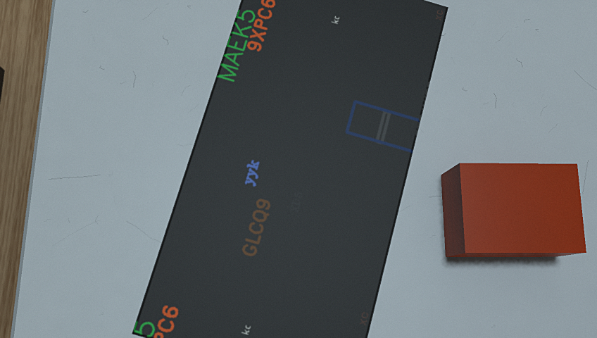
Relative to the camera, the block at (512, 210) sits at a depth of 24.2 centimetres.
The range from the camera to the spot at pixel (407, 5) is 19.7 centimetres.
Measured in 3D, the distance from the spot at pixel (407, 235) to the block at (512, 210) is 4.4 centimetres.
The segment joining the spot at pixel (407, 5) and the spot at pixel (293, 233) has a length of 8.1 centimetres.
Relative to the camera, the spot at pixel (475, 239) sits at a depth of 23.9 centimetres.
